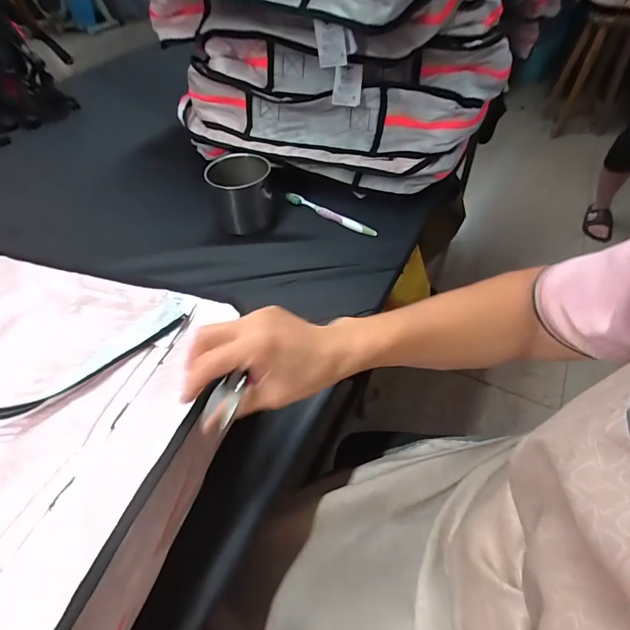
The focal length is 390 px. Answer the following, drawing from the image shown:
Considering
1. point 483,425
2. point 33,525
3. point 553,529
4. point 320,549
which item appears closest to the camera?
point 553,529

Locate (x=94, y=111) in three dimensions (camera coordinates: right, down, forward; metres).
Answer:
(-0.589, -0.543, 1.034)

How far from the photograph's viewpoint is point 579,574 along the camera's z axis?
21.0cm

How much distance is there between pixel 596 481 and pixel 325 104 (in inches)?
25.51

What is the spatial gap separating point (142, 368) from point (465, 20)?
651 millimetres

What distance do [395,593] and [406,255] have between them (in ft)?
1.403

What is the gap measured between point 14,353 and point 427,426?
1110mm

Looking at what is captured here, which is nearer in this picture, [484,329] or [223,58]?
[484,329]

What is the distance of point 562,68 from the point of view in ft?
7.165

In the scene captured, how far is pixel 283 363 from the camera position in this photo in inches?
11.49

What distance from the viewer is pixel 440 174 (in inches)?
24.56

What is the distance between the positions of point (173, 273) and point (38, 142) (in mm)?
725

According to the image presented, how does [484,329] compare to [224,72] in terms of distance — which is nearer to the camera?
[484,329]

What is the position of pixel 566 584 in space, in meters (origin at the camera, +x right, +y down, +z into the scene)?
(0.134, 0.144, 0.207)

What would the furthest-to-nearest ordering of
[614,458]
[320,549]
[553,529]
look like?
[320,549] > [553,529] > [614,458]

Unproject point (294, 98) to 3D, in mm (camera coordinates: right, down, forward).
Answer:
(-35, -365, 654)

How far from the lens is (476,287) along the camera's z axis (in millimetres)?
373

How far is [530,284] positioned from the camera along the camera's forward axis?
35.2cm

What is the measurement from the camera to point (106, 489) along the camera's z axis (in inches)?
11.36

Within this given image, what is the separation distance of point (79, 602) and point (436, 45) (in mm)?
732

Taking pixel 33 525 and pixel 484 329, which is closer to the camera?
pixel 33 525

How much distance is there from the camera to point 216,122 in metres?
0.709

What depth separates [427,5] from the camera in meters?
0.512
